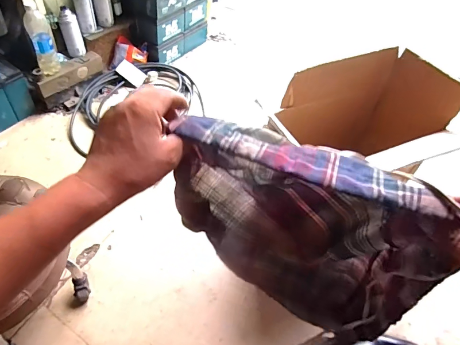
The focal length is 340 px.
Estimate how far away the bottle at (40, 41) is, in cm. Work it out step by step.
Edge pixels: (29, 6), (54, 74)
True size ≈ 23.0 cm
Size in the image = √((54 − 29)² + (74 − 6)²) = 72 px
Depth = focal length × true size ÷ size in the image = 340 × 23.0 ÷ 72 = 108.6 cm
